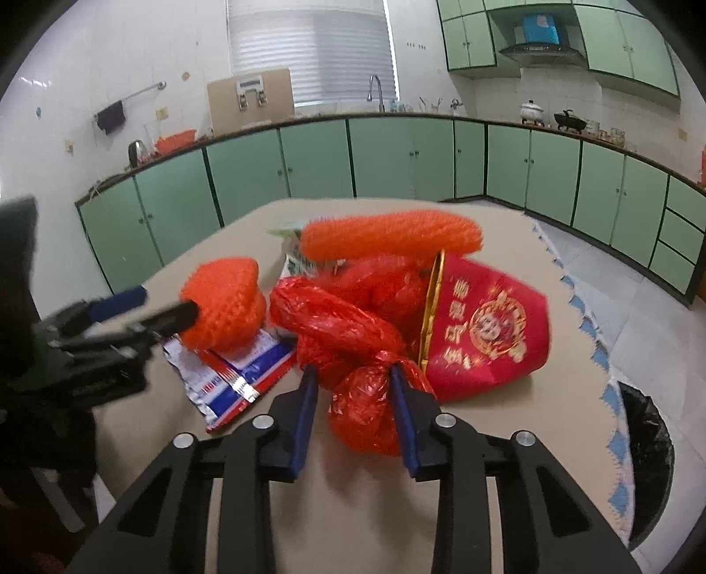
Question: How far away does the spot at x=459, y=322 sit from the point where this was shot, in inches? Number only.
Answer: 5.9

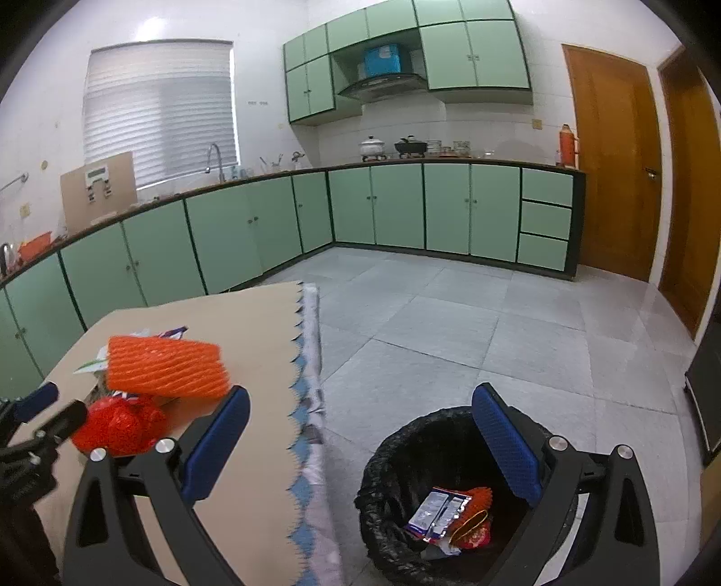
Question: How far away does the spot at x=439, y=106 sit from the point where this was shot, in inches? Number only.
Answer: 76.5

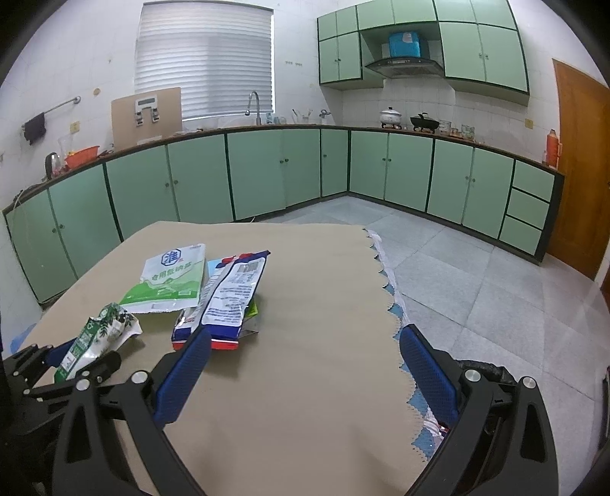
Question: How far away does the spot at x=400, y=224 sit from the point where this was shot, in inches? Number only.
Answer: 69.6

